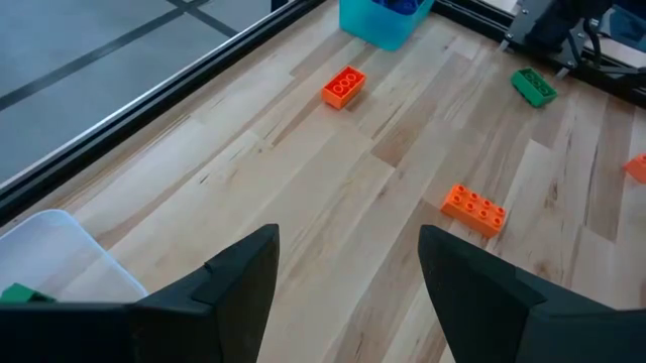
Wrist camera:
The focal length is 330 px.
<question>Should the green block seen at x=537, y=91 go down or up in the frame in order to reach the orange-red block seen at x=467, y=207?
[A] down
[B] up</question>
<answer>[A]</answer>
<question>In which direction, left or right, would the green block seen at x=537, y=91 need to slide to be horizontally centred in this wrist-camera image?
[A] left
[B] right</question>
<answer>[A]</answer>
<question>Is the orange-red block seen at x=467, y=207 more than 16 mm in width?
[A] Yes
[B] No</question>
<answer>[A]</answer>
